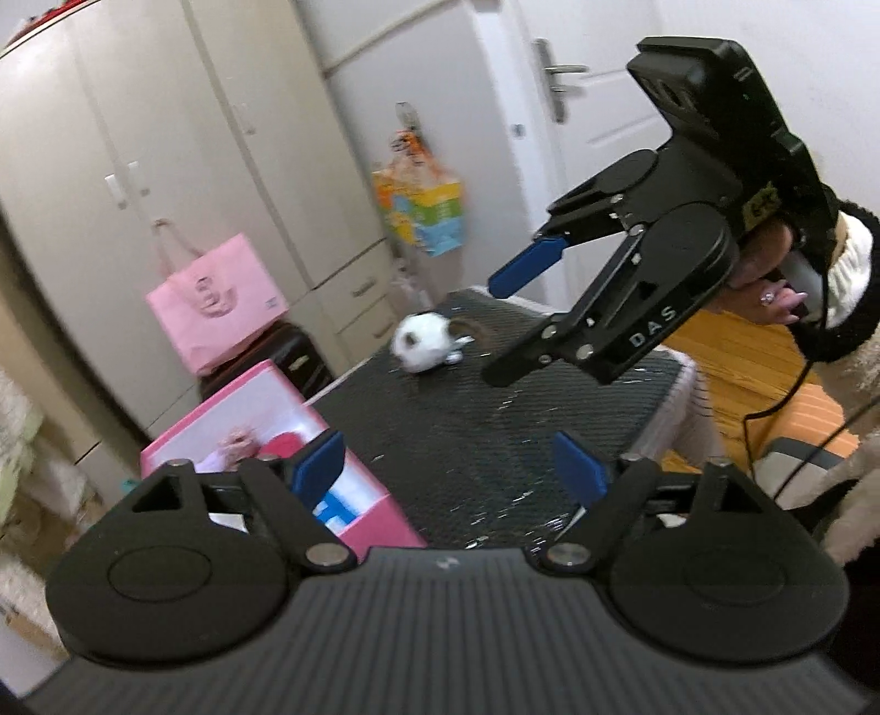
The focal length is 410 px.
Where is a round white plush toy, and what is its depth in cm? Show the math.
Location: (423, 344)
Edges: (391, 352), (448, 332)
Span in pixels = √((448 − 391)² + (352 − 332)²) = 60 px
Physical span ≈ 7.6 cm
Depth = focal length × physical span / span in pixels = 410 × 7.6 / 60 = 51.9 cm
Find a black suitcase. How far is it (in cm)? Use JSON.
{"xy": [282, 344], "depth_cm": 102.0}
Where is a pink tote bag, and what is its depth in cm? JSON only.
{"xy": [212, 306], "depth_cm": 93.5}
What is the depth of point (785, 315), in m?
0.148
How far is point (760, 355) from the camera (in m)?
1.101
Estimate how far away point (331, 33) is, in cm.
97.9
